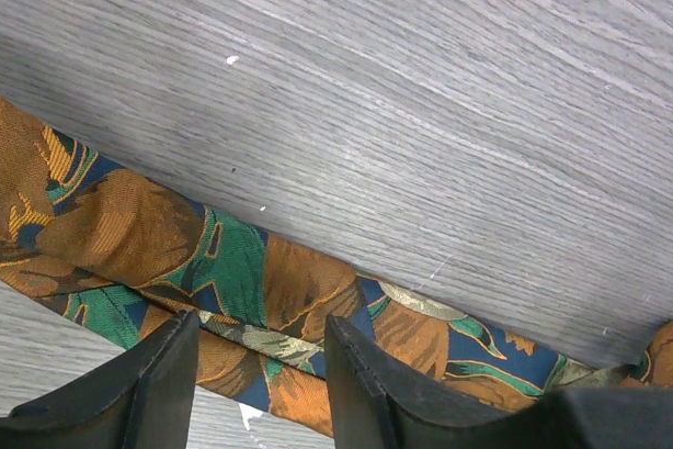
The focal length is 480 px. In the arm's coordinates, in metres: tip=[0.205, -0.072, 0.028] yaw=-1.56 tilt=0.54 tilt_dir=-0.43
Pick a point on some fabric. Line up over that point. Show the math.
Fabric: at (121, 253)
Going straight down, the gripper lands at: (250, 304)
Gap right in the image ≈ -0.040 m
Gap up in the image ≈ 0.022 m
Image right, in the arm's axes = (cos(yaw), sin(yaw)) = (cos(-1.56), sin(-1.56)) = (0.011, -1.000)
Image up, in the arm's axes = (-sin(yaw), cos(yaw)) = (1.000, 0.011)
Move = gap right × image right + gap up × image up = -0.040 × (0.011, -1.000) + 0.022 × (1.000, 0.011) = (0.022, 0.040) m
New position = tip + move = (0.205, -0.072) + (0.022, 0.040) = (0.227, -0.032) m
Distance to move = √(0.022² + 0.040²) = 0.046 m
Lined up before the move (within 0.02 m)? 0.046 ≥ 0.02, so no
